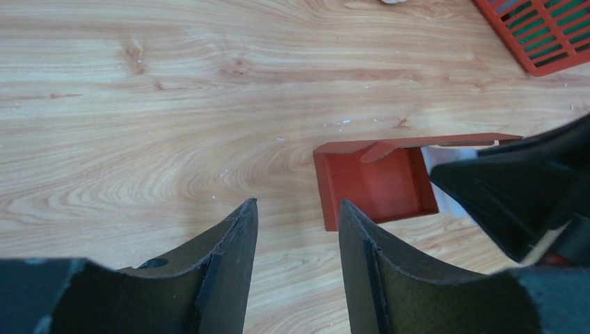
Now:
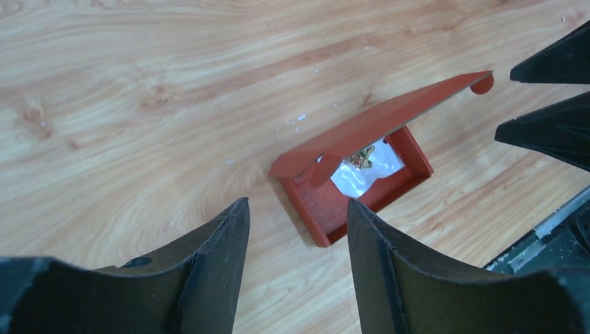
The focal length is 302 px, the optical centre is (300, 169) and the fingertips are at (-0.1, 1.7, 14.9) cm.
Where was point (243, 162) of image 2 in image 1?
[291, 143]
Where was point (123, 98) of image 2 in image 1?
[208, 60]
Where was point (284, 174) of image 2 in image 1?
[323, 162]
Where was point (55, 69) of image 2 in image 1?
[160, 20]
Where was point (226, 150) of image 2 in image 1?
[280, 129]
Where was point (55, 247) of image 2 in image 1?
[123, 165]
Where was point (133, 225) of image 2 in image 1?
[190, 167]
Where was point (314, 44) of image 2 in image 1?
[370, 65]
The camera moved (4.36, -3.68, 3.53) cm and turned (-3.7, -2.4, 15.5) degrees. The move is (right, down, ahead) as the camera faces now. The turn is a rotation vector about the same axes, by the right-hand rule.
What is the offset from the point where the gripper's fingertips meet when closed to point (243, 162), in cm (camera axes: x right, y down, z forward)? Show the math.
Same point in image 1: (291, 143)
Lens distortion: small
Corrected for the turn = (291, 143) rotated by (3.7, 2.4, -15.5) degrees = (294, 125)
Shift in x = 294 - 243 = 51 px
Pixels from centre = 294 - 300 = -6 px
Depth = (focal length * move right - pixels from centre * move ahead) / shift = (302 * 4.36 - (-6) * 3.53) / 51 = (1316.72 - (-21.18)) / 51 = 1337.9 / 51 = 26.2 cm
Right of the camera = (x - centre x) * depth / focal length = (243 - 300) * 26.2 / 302 = -4.9 cm
Down from the camera = (y - centre y) * depth / focal length = (162 - 169) * 26.2 / 302 = -0.6 cm
Offset = (right, down, depth) - fingertips = (-4.9, -0.6, 26.2) - (-0.1, 1.7, 14.9) = (-4.8, -2.3, 11.3) cm
Would closing now pinch that exact spot? no
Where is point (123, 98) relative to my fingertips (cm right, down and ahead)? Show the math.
Same point in image 1: (208, 60)
Lens distortion: small
Corrected for the turn = (208, 60) rotated by (3.7, 2.4, -15.5) degrees = (191, 67)
Shift in x = 191 - 123 = 68 px
Pixels from centre = 191 - 300 = -109 px
Depth = (focal length * move right - pixels from centre * move ahead) / shift = (302 * 4.36 - (-109) * 3.53) / 68 = (1316.72 - (-384.77)) / 68 = 1701.49 / 68 = 25.0 cm
Right of the camera ≈ -14.8 cm
Down from the camera ≈ -6.0 cm
Offset = (right, down, depth) - fingertips = (-14.8, -6.0, 25.0) - (-0.1, 1.7, 14.9) = (-14.7, -7.7, 10.1) cm
Would closing now pinch that exact spot? no
